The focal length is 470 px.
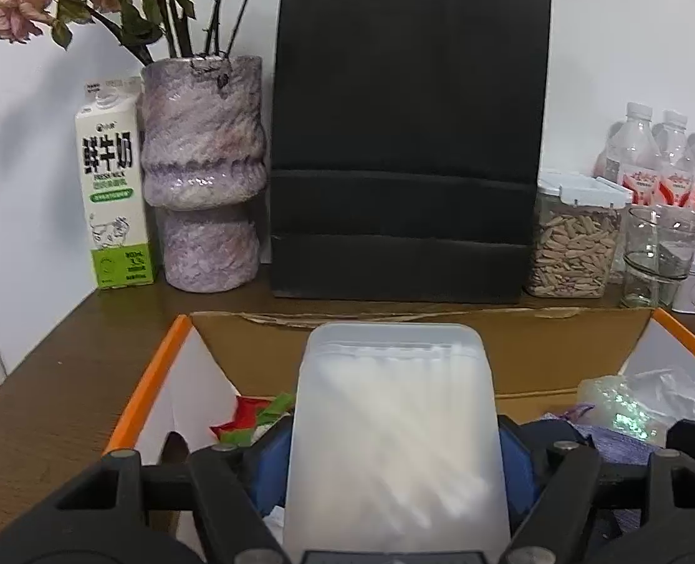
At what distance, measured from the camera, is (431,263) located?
456 mm

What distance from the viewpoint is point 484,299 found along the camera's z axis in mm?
465

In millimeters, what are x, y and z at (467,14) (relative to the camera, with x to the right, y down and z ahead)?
(103, -249, 368)

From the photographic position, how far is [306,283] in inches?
18.48

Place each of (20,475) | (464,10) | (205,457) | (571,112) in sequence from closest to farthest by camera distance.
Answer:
(205,457) < (20,475) < (464,10) < (571,112)

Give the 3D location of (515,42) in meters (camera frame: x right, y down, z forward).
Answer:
(0.148, -0.224, 0.368)

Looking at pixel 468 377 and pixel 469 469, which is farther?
pixel 468 377

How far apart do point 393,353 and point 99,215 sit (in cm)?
44.4

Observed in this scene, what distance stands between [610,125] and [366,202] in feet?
1.11

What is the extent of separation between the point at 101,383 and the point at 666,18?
0.74 metres

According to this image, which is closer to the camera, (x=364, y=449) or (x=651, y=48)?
(x=364, y=449)

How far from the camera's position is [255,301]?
1.549 feet

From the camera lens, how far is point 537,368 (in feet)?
1.00

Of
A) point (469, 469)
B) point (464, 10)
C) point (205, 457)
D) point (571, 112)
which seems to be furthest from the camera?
point (571, 112)

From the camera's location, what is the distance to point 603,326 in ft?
0.96

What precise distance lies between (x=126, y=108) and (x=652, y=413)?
53.1 centimetres

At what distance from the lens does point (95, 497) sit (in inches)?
3.07

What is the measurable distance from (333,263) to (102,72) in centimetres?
40.3

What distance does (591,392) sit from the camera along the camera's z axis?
23.7cm

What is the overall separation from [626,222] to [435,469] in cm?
44.6

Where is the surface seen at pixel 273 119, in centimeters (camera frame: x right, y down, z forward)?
(-7.2, -15.3, 41.7)

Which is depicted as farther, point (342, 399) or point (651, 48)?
point (651, 48)

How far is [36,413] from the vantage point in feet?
0.96
